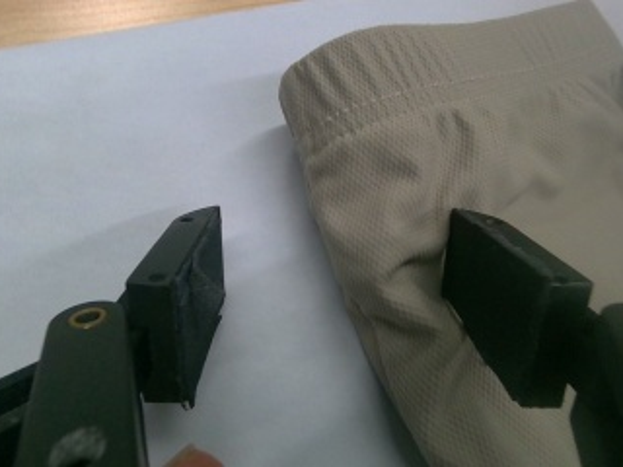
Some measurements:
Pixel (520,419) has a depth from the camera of 9.5cm.
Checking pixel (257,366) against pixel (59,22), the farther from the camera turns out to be pixel (59,22).
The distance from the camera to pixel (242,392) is 10.0cm.
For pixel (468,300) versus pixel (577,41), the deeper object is pixel (577,41).
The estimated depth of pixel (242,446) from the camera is 9.5cm.
